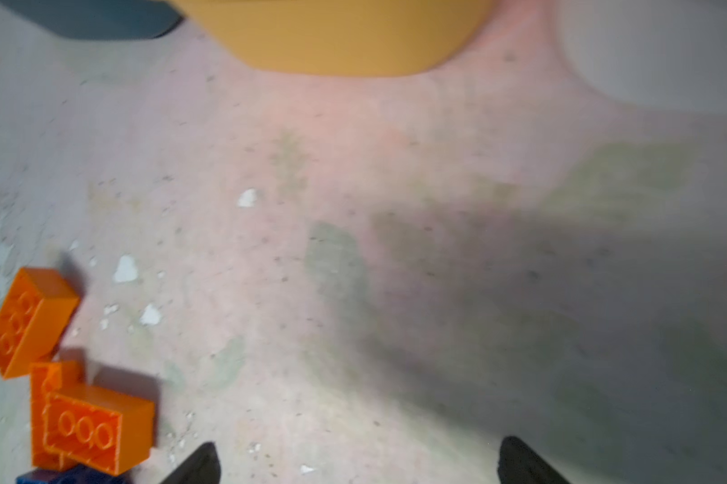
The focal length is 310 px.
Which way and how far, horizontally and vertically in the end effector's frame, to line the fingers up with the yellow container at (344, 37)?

Move 0.002 m to the left and 0.112 m up.

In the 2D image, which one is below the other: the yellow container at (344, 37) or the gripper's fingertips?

In the 2D image, the gripper's fingertips are below the yellow container at (344, 37).

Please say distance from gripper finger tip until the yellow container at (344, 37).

That's about 0.135 m.

